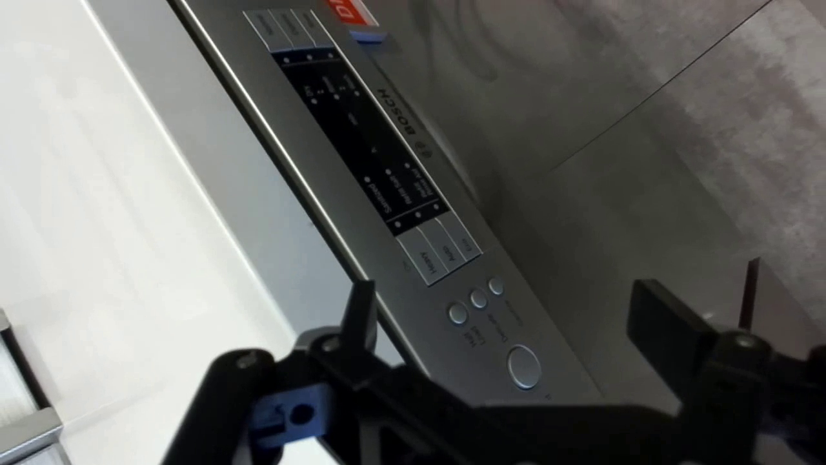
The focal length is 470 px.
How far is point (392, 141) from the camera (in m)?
0.27
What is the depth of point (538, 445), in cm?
8.1
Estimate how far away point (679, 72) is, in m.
0.83
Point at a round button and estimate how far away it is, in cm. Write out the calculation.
Position in the image: (523, 363)
Edge pixels: (515, 346), (532, 387)
Apparent size = sqrt((532 - 515)**2 + (387 - 346)**2) = 44 px
Actual size ~ 2.1 cm
Distance from the camera = focal length * actual size / apparent size = 470 * 2.1 / 44 = 22.4 cm
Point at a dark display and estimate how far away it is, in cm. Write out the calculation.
Position in the image: (408, 202)
Edge pixels: (304, 50), (421, 222)
Apparent size = sqrt((421 - 304)**2 + (222 - 50)**2) = 208 px
Actual size ~ 11.9 cm
Distance from the camera = focal length * actual size / apparent size = 470 * 11.9 / 208 = 26.9 cm
